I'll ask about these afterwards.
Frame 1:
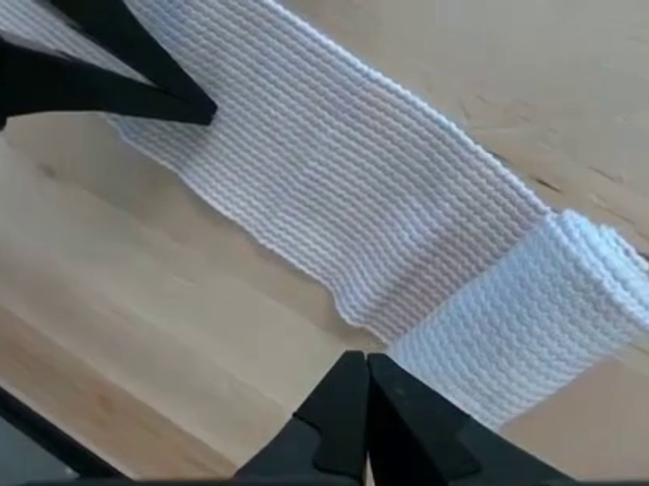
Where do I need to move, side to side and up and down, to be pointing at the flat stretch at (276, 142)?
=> 2.6 cm to the left, 3.9 cm up
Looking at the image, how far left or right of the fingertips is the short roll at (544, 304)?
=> 5.8 cm to the right
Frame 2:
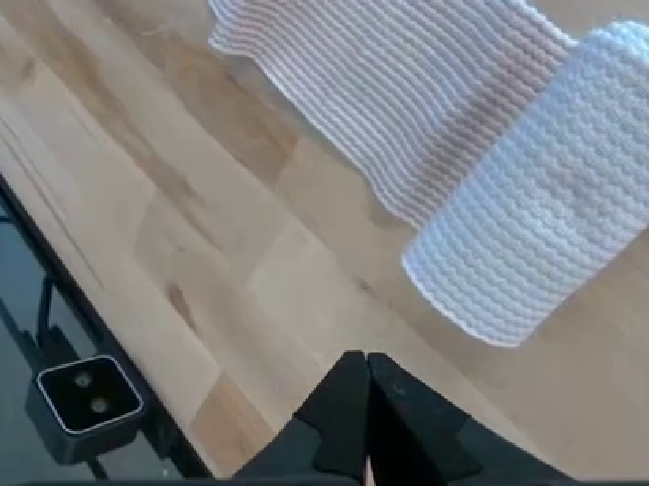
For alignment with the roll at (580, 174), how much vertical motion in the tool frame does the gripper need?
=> 3.9 cm up
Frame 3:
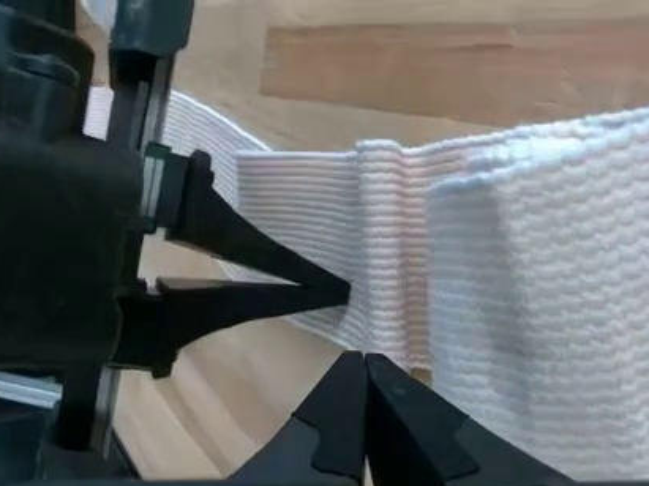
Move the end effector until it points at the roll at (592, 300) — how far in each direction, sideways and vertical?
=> 4.8 cm to the right, 1.5 cm up
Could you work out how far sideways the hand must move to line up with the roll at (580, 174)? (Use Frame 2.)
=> 5.1 cm to the right
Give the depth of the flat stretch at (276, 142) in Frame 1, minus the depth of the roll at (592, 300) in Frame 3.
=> 8.3 cm
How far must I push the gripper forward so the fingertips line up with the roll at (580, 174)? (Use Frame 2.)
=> about 2.4 cm
